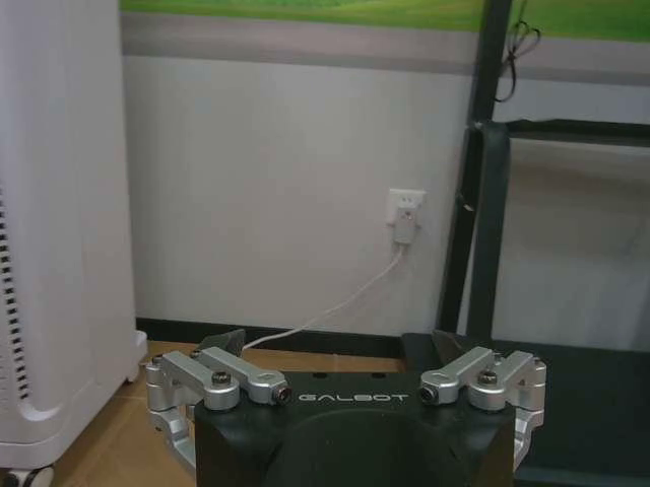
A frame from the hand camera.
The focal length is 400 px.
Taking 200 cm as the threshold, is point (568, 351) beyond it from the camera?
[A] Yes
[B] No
[B]
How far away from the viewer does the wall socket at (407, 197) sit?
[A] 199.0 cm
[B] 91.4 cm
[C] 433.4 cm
[B]
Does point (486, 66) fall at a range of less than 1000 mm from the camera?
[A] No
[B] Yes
[B]
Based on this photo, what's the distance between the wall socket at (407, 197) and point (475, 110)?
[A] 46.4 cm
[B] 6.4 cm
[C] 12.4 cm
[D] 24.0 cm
[D]
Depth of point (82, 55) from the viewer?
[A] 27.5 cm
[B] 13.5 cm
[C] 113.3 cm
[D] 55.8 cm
[D]
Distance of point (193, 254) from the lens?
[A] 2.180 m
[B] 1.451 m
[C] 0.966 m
[C]
